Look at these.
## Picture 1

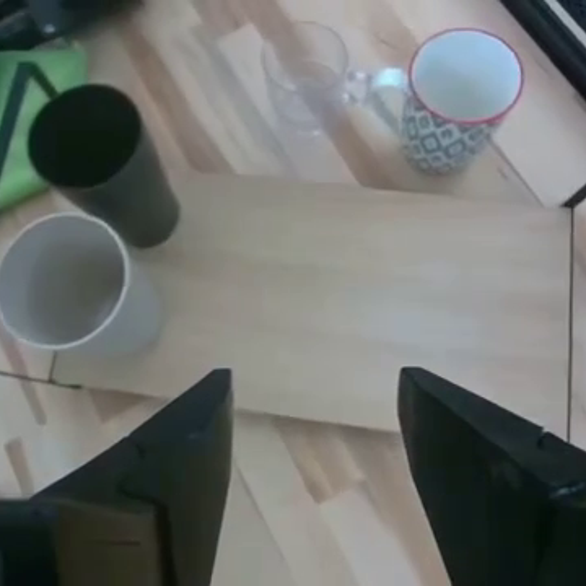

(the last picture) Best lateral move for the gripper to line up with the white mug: left.
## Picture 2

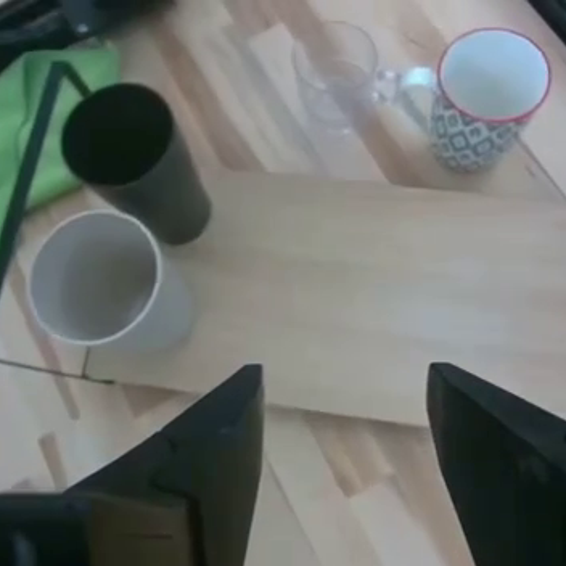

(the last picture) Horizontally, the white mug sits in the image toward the left.
